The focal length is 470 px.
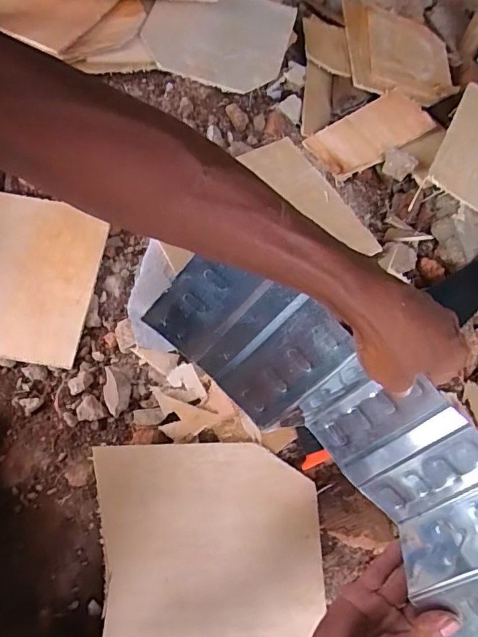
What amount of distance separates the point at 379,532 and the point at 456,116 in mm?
606

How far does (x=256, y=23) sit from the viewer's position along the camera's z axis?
733mm

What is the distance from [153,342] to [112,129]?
38.6 centimetres

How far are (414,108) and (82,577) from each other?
830mm

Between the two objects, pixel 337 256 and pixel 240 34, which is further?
pixel 240 34

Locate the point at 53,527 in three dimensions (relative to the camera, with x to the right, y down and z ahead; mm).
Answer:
(-212, 239, 534)

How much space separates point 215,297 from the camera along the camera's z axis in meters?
0.37

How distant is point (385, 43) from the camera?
809 millimetres

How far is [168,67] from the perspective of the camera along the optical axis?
0.69 meters

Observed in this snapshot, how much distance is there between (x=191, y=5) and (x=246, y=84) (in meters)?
0.15

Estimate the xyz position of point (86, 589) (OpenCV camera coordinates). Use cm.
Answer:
(-16.7, 29.6, 50.9)

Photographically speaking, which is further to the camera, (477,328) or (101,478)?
(477,328)

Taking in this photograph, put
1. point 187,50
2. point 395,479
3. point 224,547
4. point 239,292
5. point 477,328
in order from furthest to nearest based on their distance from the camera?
point 187,50 > point 477,328 > point 224,547 > point 395,479 > point 239,292

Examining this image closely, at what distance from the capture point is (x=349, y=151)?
0.74 m

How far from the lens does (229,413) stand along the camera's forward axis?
56.1cm

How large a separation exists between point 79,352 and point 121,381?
7.5 cm

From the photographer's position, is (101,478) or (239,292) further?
(101,478)

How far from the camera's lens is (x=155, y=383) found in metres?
0.60

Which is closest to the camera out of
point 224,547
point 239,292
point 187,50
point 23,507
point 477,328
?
point 239,292

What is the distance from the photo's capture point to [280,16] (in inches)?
29.27

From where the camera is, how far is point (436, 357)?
313 mm

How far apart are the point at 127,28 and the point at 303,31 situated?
0.29 meters

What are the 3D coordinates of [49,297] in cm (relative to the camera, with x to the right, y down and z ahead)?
(-25.7, -2.9, 63.4)
